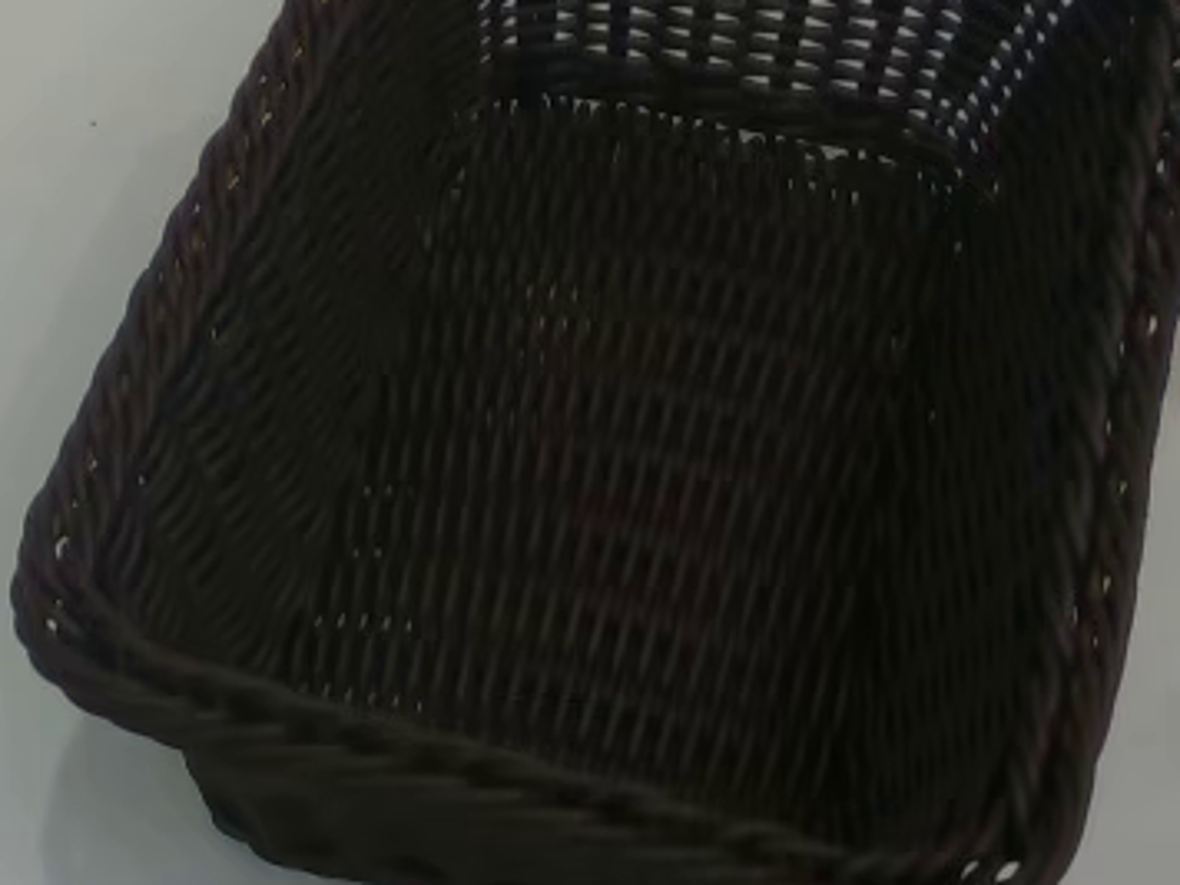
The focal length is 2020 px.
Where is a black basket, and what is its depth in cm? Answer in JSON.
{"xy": [694, 406], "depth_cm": 52.0}
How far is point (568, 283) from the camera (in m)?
0.546
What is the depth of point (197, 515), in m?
0.435
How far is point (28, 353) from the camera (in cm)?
55.7
